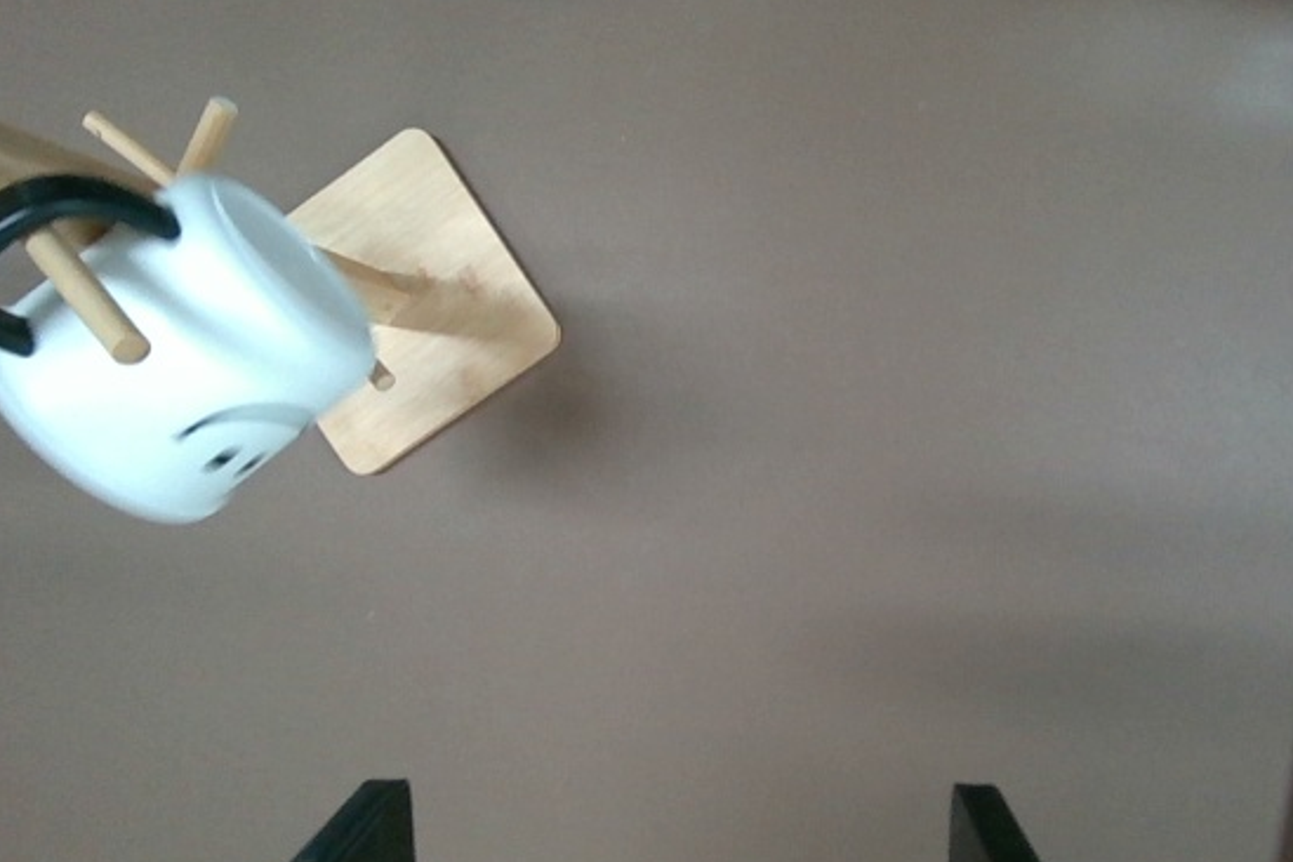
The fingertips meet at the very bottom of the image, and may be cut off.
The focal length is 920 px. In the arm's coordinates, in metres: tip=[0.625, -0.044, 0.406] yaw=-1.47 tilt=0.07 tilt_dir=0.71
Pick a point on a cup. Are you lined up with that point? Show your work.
Cup: pixel (177, 363)
Going straight down, the gripper lands at: (752, 568)
Offset right in the picture ≈ -0.164 m
Offset up in the picture ≈ 0.100 m
Picture right, in the arm's axes = (cos(yaw), sin(yaw)) = (cos(-1.47), sin(-1.47)) = (0.101, -0.995)
Picture up, in the arm's axes = (-sin(yaw), cos(yaw)) = (0.995, 0.101)
Move = offset right × picture right + offset up × picture up = -0.164 × (0.101, -0.995) + 0.100 × (0.995, 0.101) = (0.083, 0.173) m
New position = tip + move = (0.625, -0.044) + (0.083, 0.173) = (0.708, 0.129) m
Length of the move = √(0.083² + 0.173²) = 0.192 m
Lined up (within 0.02 m)? 0.192 ≥ 0.02, so no
